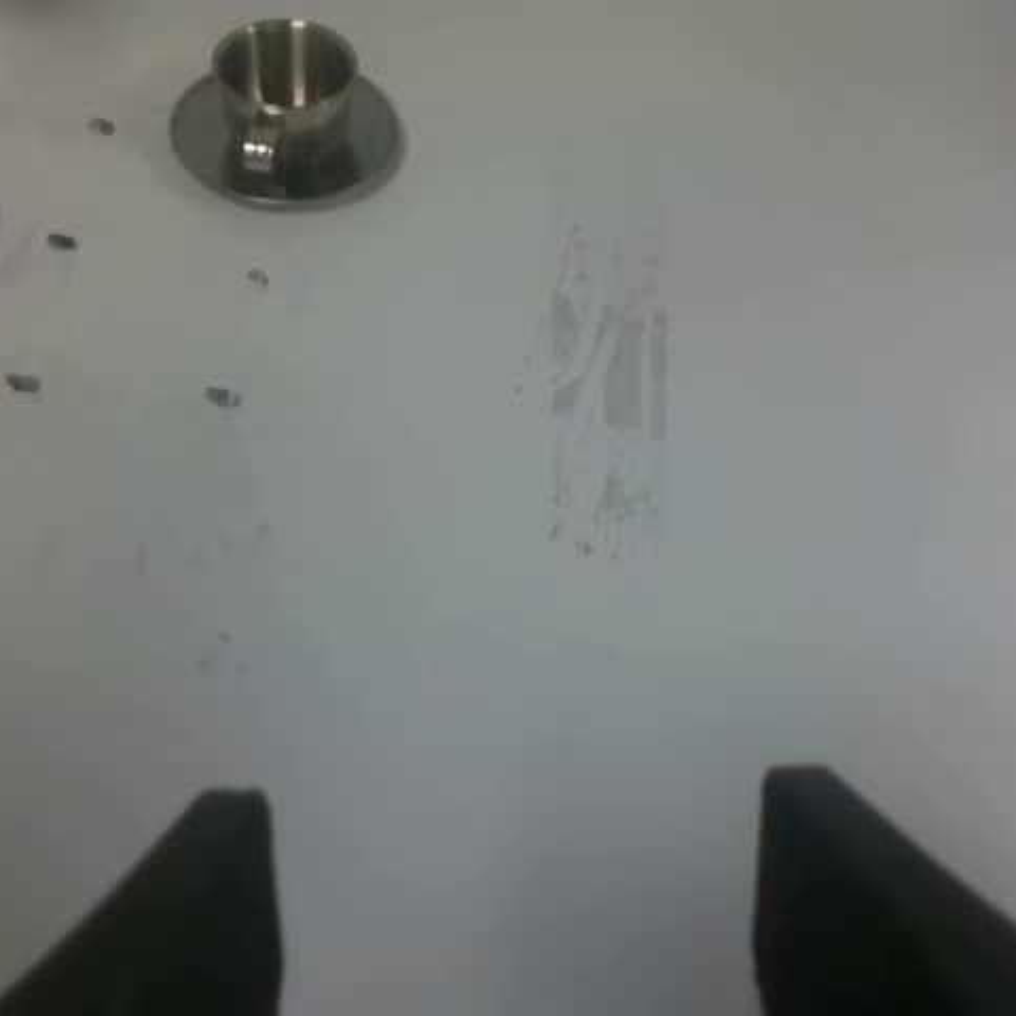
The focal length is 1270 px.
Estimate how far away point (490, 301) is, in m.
0.528
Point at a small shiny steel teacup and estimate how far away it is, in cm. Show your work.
Location: (282, 73)
Opposite edges: (225, 108), (356, 74)
Size in pixels = sqrt((356 - 225)^2 + (108 - 74)^2) = 135 px
Physical size: about 6.0 cm
Distance from the camera = focal length * physical size / size in pixels = 1270 * 6.0 / 135 = 56.4 cm
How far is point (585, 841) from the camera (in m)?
0.390
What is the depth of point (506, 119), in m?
0.602
